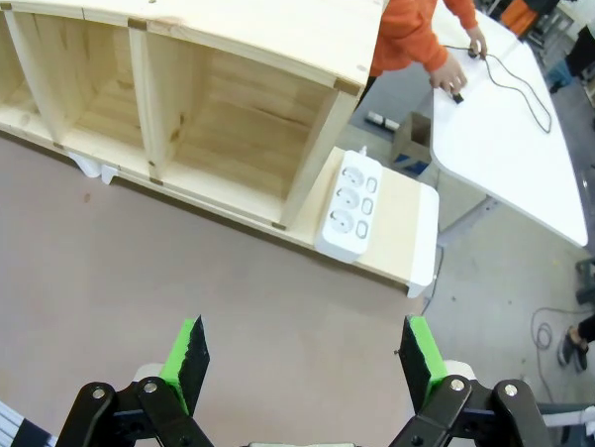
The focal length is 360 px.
How do the surface at x=368, y=346 and the surface at x=334, y=50 compare, which is closer to the camera? -> The surface at x=334, y=50
Based on this photo, what's the distance between the surface at x=60, y=204 and the surface at x=574, y=248? -> About 300.9 centimetres
I need to know which of the surface at x=574, y=248 and the surface at x=60, y=204 is farther from the camera. -> The surface at x=574, y=248
Is the surface at x=277, y=54 nearer the camera than the surface at x=420, y=165, or is it the reverse? -> The surface at x=277, y=54
I want to know how far the surface at x=369, y=129 is from the camera. -> About 204.1 centimetres
